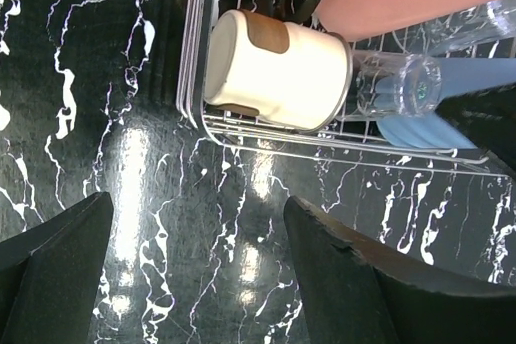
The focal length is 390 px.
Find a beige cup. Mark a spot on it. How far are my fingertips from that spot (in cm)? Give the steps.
Where the fingertips would meet: pixel (198, 207), depth: about 14.9 cm
Beige cup: pixel (283, 73), depth: about 24.9 cm
Forward = object depth - fingertip depth = 24.9 - 14.9 = 10.0 cm
Right of the fingertips: about 5.3 cm
Down from the fingertips: about -7.3 cm
Total distance = sqrt(forward^2 + right^2 + down^2) = sqrt(10.0^2 + 5.3^2 + (-7.3)^2) = 13.5 cm
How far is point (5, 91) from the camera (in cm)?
27.9
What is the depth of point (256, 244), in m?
0.373
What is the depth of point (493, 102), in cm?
21.3
